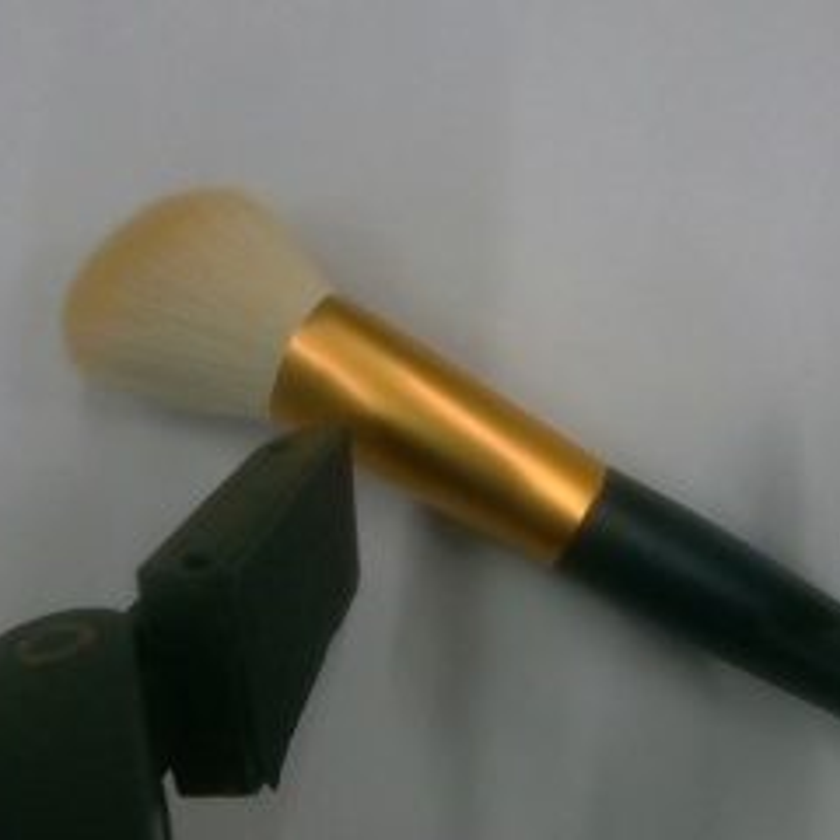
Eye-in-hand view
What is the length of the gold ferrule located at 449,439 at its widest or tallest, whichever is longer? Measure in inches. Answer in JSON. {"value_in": 1.8}
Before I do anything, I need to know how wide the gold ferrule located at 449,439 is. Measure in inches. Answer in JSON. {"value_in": 0.7}
